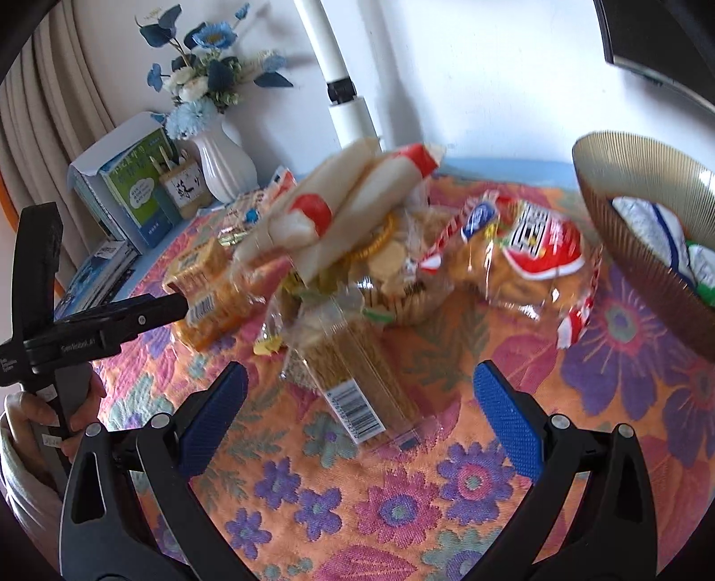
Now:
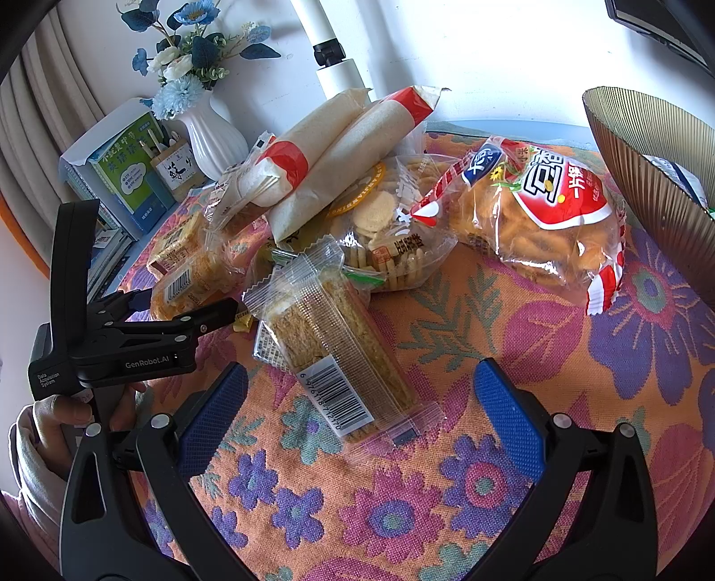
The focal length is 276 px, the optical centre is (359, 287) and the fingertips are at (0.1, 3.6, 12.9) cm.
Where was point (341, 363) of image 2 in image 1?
[360, 385]
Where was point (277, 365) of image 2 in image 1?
[303, 385]
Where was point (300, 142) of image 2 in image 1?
[325, 194]
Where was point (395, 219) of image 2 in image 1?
[404, 267]
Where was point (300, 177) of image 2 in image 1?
[325, 226]
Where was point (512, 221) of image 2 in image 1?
[500, 270]
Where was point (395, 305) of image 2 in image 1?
[401, 337]
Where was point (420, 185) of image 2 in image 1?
[425, 235]
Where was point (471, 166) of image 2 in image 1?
[468, 224]
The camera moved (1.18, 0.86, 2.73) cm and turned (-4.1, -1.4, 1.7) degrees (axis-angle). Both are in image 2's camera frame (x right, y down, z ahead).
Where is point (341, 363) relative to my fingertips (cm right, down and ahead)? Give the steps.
In image 1: (360, 385)
Lens distortion: small
With the camera's turn undone = (360, 385) rotated by (4.1, 1.4, -1.7) degrees = (369, 363)
Shift in x = 369 - 341 = 28 px
Pixels from centre = 369 - 359 = 10 px
Depth = (focal length × move right - pixels from centre × move ahead) / shift = (276 × 1.18 - 10 × 2.73) / 28 = (325.68 - 27.3) / 28 = 298.38 / 28 = 10.7 cm
Right of the camera ≈ -0.7 cm
Down from the camera ≈ 3.1 cm
Offset = (right, down, depth) - fingertips = (-0.7, 3.1, 10.7) - (0.1, 3.6, 12.9) = (-0.8, -0.5, -2.2) cm
If I closed now, would that point be between the fingertips? maybe
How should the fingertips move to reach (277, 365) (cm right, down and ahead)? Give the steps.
In image 1: (303, 385)
Lens distortion: small
With the camera's turn undone = (303, 385) rotated by (4.1, 1.4, -1.7) degrees = (314, 364)
Shift in x = 314 - 277 = 37 px
Pixels from centre = 314 - 359 = -45 px
Depth = (focal length × move right - pixels from centre × move ahead) / shift = (276 × 1.18 - (-45) × 2.73) / 37 = (325.68 - (-122.85)) / 37 = 448.53 / 37 = 12.1 cm
Right of the camera ≈ -3.8 cm
Down from the camera ≈ 3.6 cm
Offset = (right, down, depth) - fingertips = (-3.8, 3.6, 12.1) - (0.1, 3.6, 12.9) = (-3.9, 0.0, -0.8) cm
If I closed now, would that point be between the fingertips? maybe
